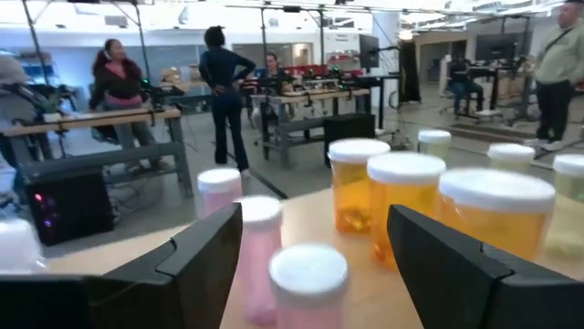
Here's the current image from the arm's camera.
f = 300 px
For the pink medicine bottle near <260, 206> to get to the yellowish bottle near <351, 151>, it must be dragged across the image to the right.
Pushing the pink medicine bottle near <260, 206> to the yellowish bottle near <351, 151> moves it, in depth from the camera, farther
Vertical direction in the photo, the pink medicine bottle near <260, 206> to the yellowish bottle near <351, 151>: up.
